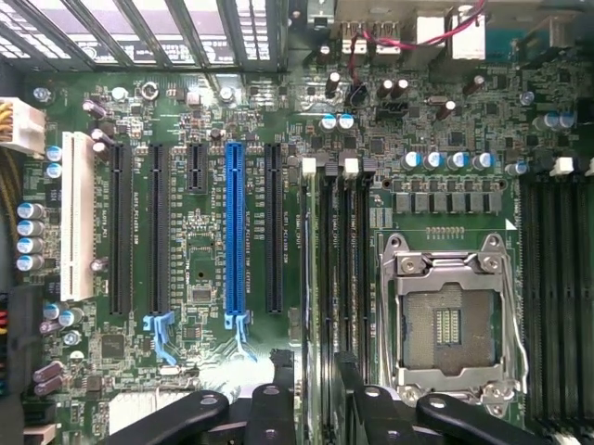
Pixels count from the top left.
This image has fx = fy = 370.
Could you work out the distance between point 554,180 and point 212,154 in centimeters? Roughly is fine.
The segment joining point 554,180 and point 212,154 has a length of 19 cm.
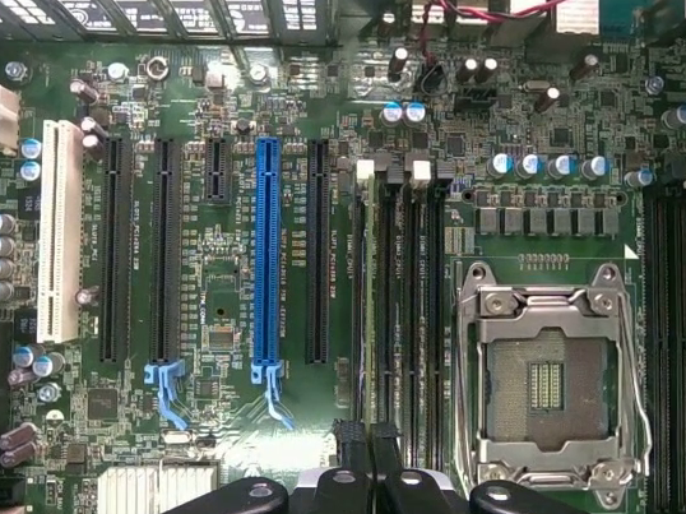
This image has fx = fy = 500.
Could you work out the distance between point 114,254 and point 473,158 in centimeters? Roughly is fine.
The segment joining point 114,254 and point 473,158 has a length of 15 cm.
